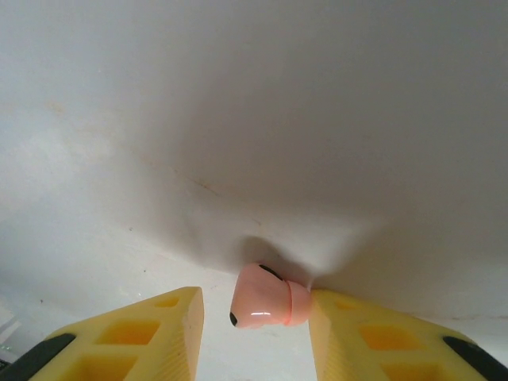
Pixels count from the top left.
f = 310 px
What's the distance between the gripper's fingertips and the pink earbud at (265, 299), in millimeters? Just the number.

11

